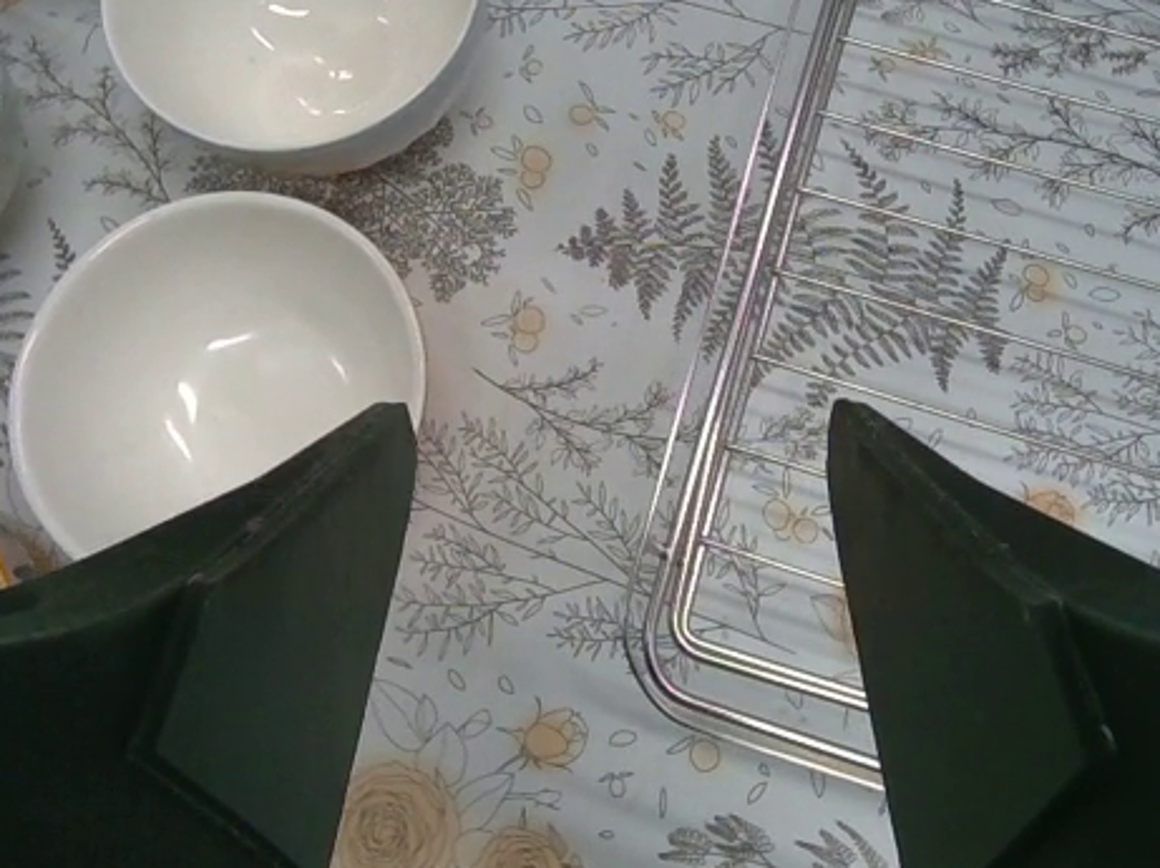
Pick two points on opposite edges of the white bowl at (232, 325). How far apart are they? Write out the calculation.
Real span ≈ 11.5 cm
Edge pixels: (10, 427), (392, 272)
Span in the image = √((392 - 10)² + (427 - 272)²) = 412 px
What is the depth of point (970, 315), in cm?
34.0
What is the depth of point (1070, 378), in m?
0.334
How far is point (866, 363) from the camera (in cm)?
33.6
